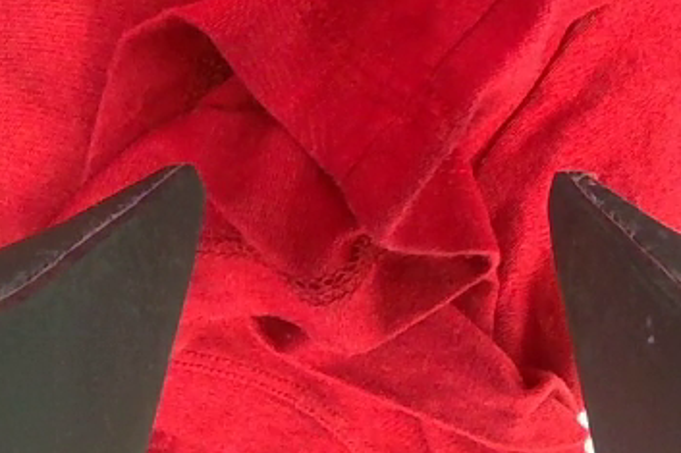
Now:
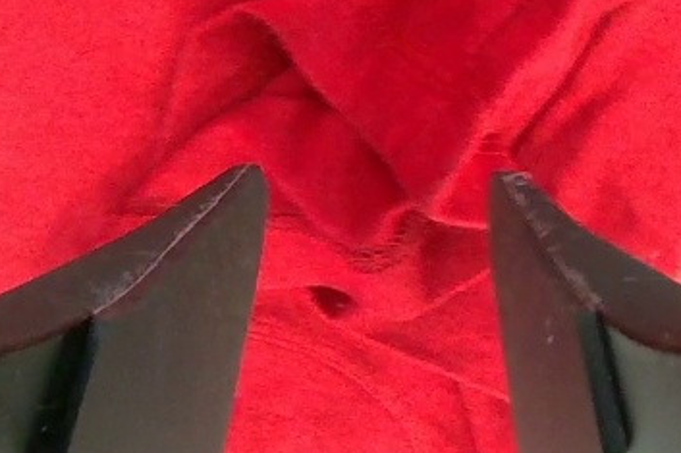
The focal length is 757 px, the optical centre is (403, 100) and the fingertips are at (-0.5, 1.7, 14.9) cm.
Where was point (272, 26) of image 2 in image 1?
[209, 32]
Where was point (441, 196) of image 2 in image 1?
[397, 222]
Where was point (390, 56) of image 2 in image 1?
[341, 66]
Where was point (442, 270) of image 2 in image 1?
[400, 301]
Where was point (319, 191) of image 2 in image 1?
[262, 215]
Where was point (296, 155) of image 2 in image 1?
[236, 174]
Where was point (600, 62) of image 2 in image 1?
[567, 74]
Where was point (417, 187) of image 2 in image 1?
[371, 211]
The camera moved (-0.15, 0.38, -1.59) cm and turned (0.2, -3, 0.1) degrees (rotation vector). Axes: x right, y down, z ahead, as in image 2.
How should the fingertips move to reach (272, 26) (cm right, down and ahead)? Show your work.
Match in image 1: (209, 32)
Lens distortion: small
Without the rotation = (209, 32) rotated by (-0.2, 3, -0.1) degrees = (251, 36)
Disparity in x = 251 - 272 = -21 px
Pixels from centre = 251 - 403 = -152 px
Depth = (focal length * move right - pixels from centre * move ahead) / disparity = (757 * (-0.15) - (-152) * (-1.59)) / (-21) = (-113.55 - 241.68) / (-21) = -355.23 / (-21) = 16.9 cm
Right of the camera = (x - centre x) * depth / focal length = (272 - 403) * 16.9 / 757 = -2.9 cm
Down from the camera = (y - centre y) * depth / focal length = (26 - 100) * 16.9 / 757 = -1.7 cm
Offset = (right, down, depth) - fingertips = (-2.9, -1.7, 16.9) - (-0.5, 1.7, 14.9) = (-2.4, -3.4, 2.0) cm
If I closed now, would that point be between the fingertips? no
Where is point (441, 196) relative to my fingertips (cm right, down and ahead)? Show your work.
Match in image 1: (397, 222)
Lens distortion: small
Without the rotation = (397, 222) rotated by (-0.2, 3, -0.1) degrees = (437, 225)
Disparity in y = 225 - 196 = 29 px
Pixels from centre = 225 - 100 = 125 px
Depth = (focal length * move down - pixels from centre * move ahead) / disparity = (757 * 0.38 - 125 * (-1.59)) / 29 = (287.66 - (-198.75)) / 29 = 486.41 / 29 = 16.8 cm
Right of the camera = (x - centre x) * depth / focal length = (441 - 403) * 16.8 / 757 = 0.8 cm
Down from the camera = (y - centre y) * depth / focal length = (196 - 100) * 16.8 / 757 = 2.1 cm
Offset = (right, down, depth) - fingertips = (0.8, 2.1, 16.8) - (-0.5, 1.7, 14.9) = (1.3, 0.4, 1.9) cm
If I closed now, would that point be between the fingertips? maybe
